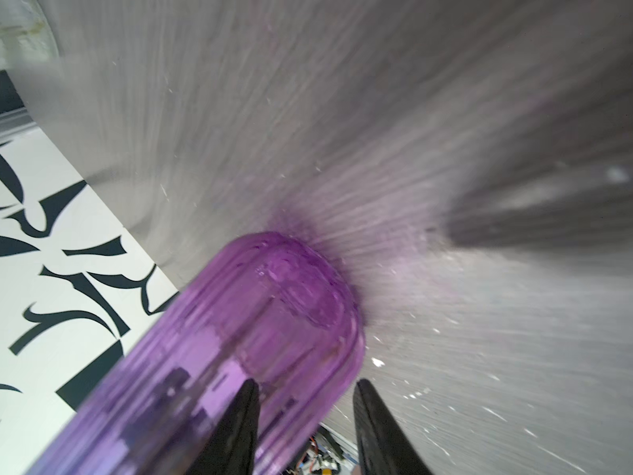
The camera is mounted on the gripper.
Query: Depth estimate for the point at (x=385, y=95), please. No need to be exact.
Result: approx. 3 inches
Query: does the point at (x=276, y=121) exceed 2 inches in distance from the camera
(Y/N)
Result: Y
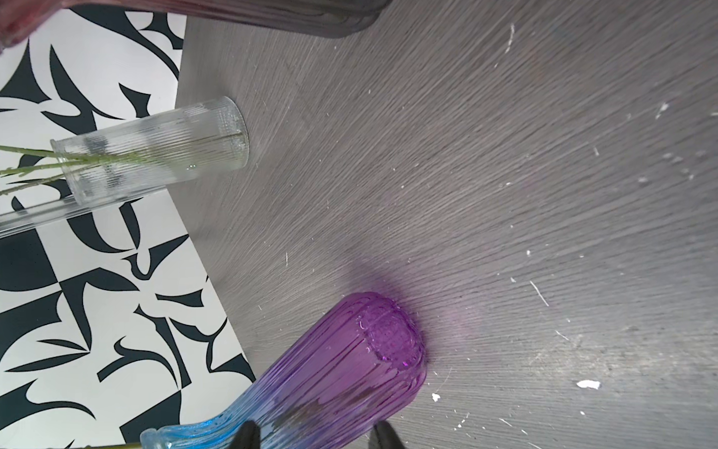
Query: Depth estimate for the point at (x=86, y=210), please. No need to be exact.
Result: approx. 29 inches
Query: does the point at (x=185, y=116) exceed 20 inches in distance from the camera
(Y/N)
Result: N
